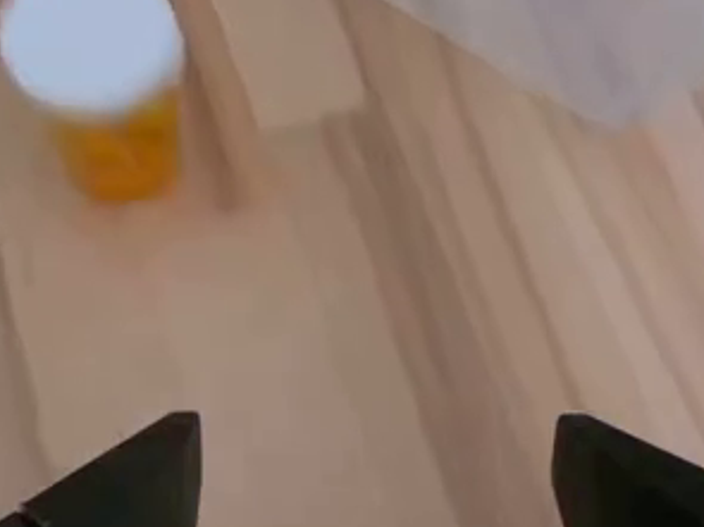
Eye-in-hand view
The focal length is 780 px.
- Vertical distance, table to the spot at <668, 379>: 0.0 inches.
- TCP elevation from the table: 5.2 inches.
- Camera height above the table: 9.5 inches.
